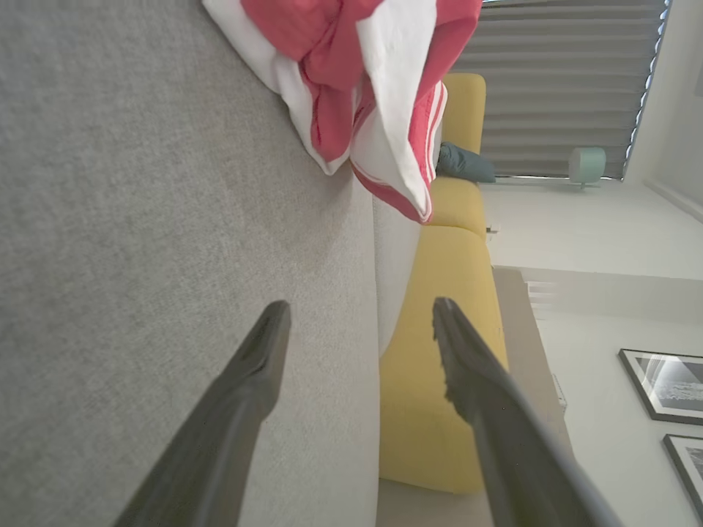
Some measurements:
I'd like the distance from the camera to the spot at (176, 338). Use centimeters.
12.8cm

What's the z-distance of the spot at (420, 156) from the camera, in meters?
0.273m

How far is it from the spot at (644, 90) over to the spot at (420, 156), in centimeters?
394.5cm

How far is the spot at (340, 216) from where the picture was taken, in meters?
0.275m

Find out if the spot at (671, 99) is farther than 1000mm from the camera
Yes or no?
Yes

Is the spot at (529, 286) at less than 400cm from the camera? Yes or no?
Yes

